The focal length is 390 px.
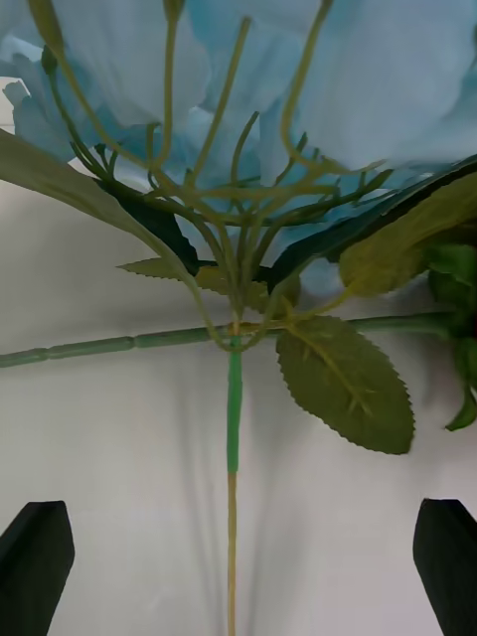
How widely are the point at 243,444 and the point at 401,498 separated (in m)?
0.066

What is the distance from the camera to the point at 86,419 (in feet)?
0.518

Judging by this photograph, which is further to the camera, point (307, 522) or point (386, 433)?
point (307, 522)

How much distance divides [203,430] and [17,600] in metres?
0.087

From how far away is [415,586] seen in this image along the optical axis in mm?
150

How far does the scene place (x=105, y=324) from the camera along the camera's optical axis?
0.161 m

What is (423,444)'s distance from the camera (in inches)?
6.08

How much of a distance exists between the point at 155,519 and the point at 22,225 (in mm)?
134

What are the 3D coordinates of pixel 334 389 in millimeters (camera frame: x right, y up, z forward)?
(32, -22, 123)

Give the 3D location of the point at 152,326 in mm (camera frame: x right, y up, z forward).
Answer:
(-33, -3, 161)

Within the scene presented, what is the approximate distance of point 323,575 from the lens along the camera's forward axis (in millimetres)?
151

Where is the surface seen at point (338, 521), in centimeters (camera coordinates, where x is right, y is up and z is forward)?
(4.1, -7.9, 15.2)

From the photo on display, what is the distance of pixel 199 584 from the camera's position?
15.1 centimetres

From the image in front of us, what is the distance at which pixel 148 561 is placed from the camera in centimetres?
15.2

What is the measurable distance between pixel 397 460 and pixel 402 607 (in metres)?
0.055

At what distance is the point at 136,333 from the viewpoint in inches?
6.33

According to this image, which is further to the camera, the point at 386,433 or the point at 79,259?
the point at 79,259

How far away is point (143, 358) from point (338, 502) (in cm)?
9.6

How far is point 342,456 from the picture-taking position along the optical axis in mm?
155

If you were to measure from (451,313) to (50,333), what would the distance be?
16.5cm

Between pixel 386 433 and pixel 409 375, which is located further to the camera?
pixel 409 375
